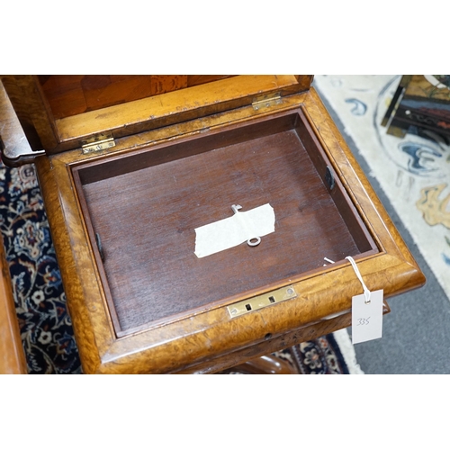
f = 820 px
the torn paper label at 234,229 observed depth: 38.0 in
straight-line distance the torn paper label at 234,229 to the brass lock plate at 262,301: 4.9 in
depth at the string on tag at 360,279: 34.8 in
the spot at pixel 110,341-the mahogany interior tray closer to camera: the spot at pixel 110,341
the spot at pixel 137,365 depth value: 33.0 in
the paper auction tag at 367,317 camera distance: 35.6 in
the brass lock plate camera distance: 34.2 in
